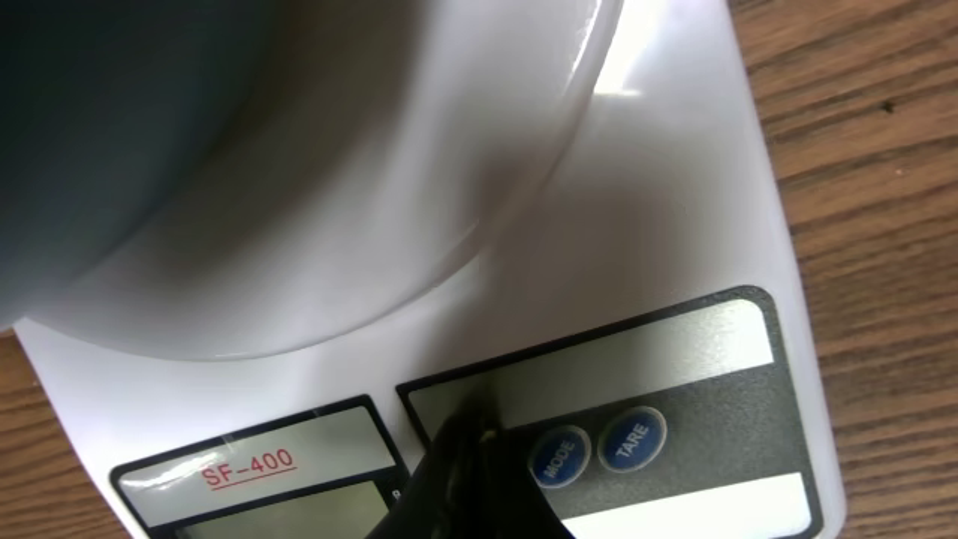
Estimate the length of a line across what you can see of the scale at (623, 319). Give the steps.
True size ≈ 15.2 cm
Edge pixels: (56, 410), (793, 253)
Apparent size = √((793 − 56)² + (410 − 253)²) = 754 px
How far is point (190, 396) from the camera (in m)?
0.101
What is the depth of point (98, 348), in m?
0.102
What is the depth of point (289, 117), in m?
0.087
